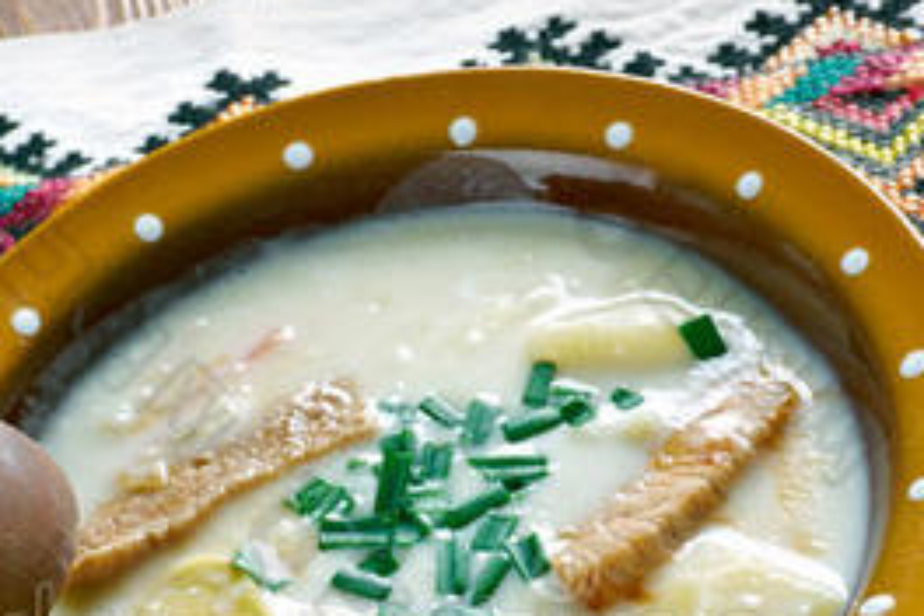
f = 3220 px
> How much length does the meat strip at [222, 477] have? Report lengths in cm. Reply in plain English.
I'd guess 6 centimetres.
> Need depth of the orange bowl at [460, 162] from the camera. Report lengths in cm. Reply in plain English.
I'd say 63 centimetres.
